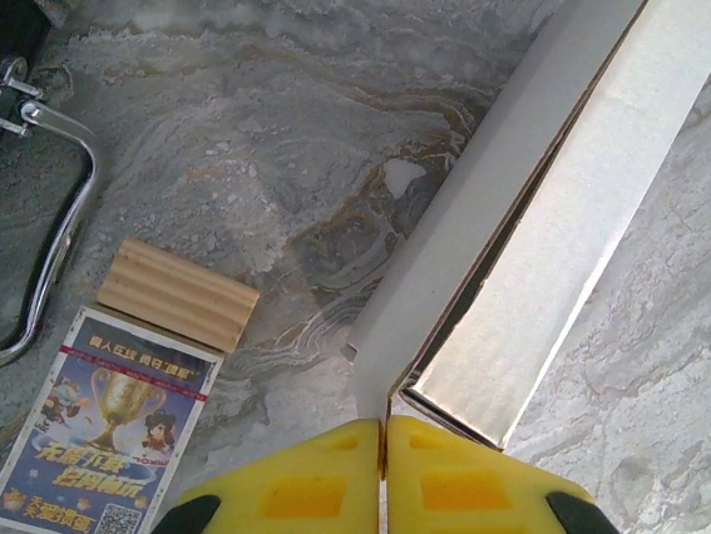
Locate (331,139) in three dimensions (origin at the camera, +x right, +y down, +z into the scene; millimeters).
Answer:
(-11, -61, 237)

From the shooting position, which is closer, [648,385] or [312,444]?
[312,444]

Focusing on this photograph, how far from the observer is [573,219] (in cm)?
11.2

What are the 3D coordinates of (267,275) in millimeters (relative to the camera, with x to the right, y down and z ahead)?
(-41, 4, 231)

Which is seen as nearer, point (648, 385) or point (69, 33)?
point (69, 33)

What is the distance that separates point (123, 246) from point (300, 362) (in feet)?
0.30

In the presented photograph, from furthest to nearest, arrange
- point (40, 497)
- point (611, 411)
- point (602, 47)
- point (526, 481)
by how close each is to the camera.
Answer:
point (611, 411)
point (40, 497)
point (602, 47)
point (526, 481)

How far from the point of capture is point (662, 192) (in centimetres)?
27.9

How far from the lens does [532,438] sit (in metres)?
0.26

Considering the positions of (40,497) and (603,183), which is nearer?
(603,183)

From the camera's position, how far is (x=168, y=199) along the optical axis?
0.22m

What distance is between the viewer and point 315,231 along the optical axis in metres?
0.24

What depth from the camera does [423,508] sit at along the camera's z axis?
6.1 centimetres

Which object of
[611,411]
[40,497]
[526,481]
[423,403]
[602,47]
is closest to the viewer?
[526,481]

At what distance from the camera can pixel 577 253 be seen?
111 millimetres

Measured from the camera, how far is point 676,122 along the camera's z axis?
11.9cm

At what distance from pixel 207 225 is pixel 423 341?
0.15 m

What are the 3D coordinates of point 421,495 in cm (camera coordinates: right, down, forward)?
(0.9, 3.0, 6.5)

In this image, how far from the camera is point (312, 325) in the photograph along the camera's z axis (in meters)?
0.24

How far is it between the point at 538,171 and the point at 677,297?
227 mm

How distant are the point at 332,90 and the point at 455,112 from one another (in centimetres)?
6.4

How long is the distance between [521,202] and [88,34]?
20.4 cm

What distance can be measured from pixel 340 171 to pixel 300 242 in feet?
0.13
